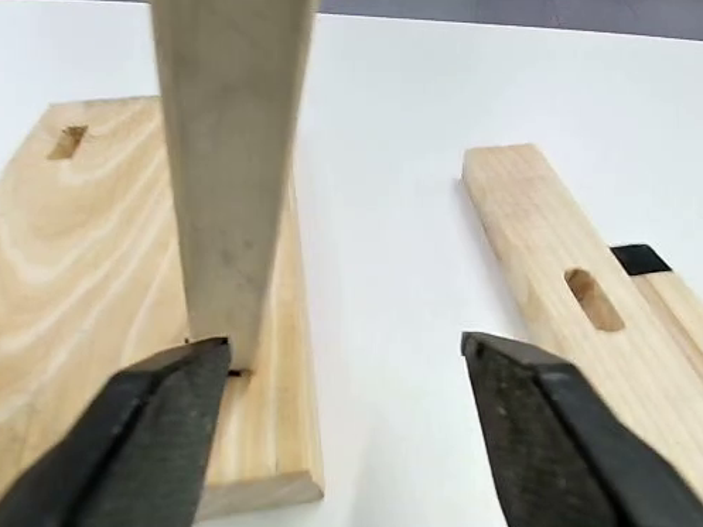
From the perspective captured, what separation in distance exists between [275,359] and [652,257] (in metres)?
0.162

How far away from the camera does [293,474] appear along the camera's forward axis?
11.3cm

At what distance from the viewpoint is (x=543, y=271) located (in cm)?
17.3

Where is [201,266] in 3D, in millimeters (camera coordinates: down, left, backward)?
(1, 33, -95)

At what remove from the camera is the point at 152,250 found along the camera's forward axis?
0.560ft

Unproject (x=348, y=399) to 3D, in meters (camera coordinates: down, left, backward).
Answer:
(0.051, 0.001, -0.156)

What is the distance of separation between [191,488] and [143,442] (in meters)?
0.021

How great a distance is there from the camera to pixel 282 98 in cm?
7.1

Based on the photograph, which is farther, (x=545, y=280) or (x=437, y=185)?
(x=437, y=185)

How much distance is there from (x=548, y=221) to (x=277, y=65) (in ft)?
0.528

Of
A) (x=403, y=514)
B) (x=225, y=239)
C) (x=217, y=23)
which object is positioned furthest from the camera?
(x=403, y=514)

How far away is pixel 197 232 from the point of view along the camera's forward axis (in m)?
0.089

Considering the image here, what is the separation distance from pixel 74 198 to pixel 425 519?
0.640ft

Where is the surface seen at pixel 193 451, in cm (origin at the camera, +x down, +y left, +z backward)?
(3.5, 3.0, -7.8)

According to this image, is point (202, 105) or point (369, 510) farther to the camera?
point (369, 510)

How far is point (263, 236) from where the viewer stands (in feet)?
0.296

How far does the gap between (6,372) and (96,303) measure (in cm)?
3.3

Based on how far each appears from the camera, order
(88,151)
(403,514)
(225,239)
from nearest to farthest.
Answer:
1. (225,239)
2. (403,514)
3. (88,151)

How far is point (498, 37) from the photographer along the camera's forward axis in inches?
14.57

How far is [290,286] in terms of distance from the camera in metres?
0.160

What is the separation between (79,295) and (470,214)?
7.06 inches

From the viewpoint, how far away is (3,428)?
12.1 cm

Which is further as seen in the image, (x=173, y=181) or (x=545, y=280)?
(x=545, y=280)
